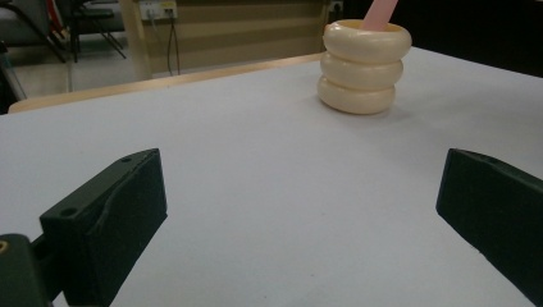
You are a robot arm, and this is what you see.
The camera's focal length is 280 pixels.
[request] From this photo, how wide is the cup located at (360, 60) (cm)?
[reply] ~9.8 cm
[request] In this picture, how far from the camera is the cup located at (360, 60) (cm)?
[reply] ~31.7 cm
